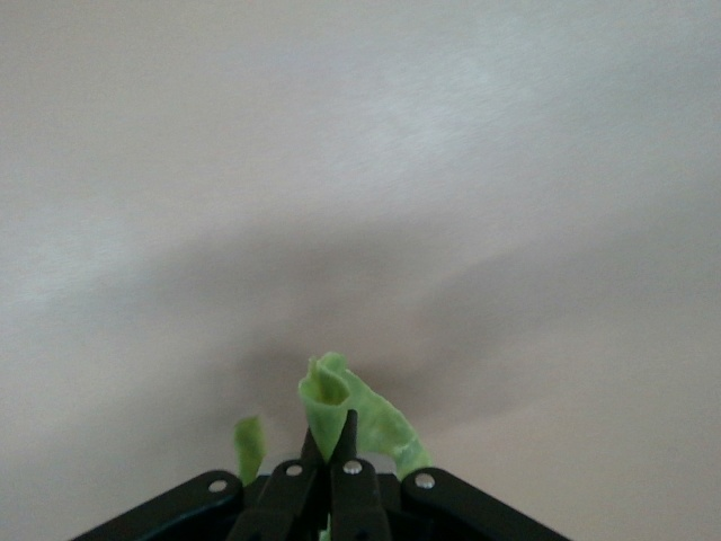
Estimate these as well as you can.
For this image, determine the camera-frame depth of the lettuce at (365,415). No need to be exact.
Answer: That's 18 centimeters.
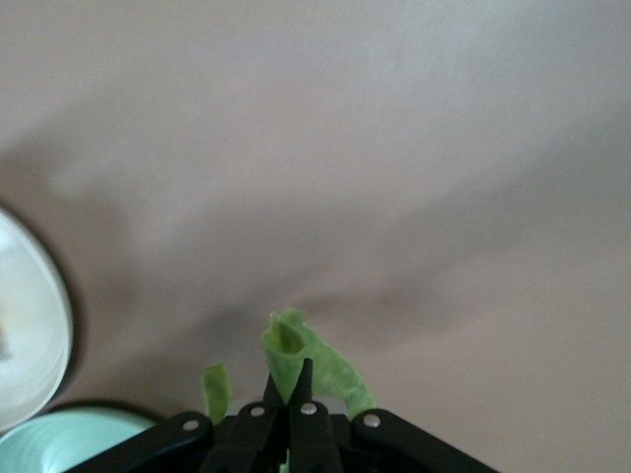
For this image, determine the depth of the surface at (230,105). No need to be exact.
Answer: That's 24 centimeters.
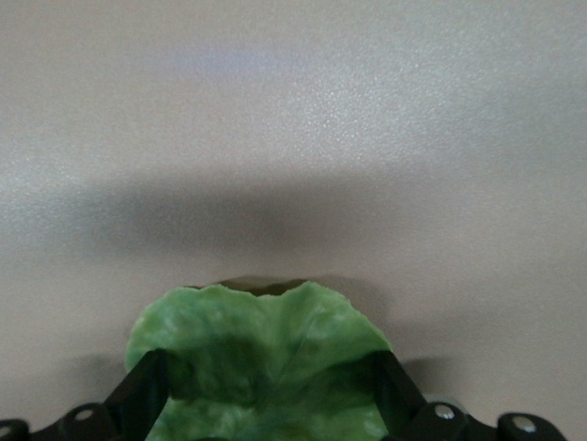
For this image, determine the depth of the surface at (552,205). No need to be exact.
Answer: That's 14 centimeters.
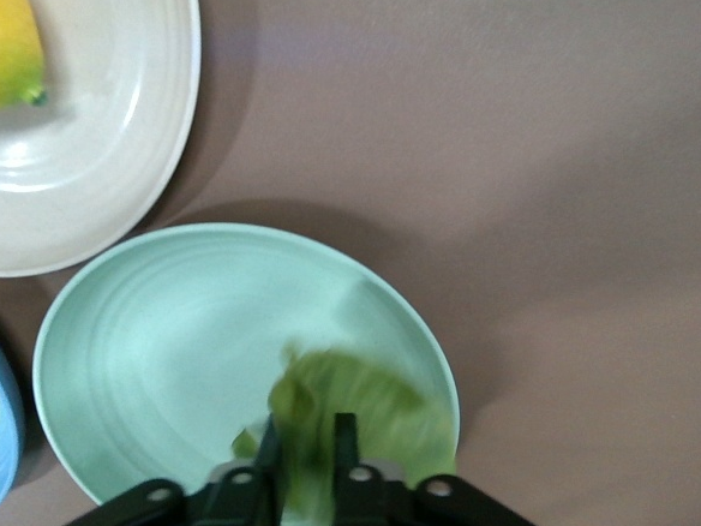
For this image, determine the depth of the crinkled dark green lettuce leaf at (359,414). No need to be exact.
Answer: That's 16 centimeters.
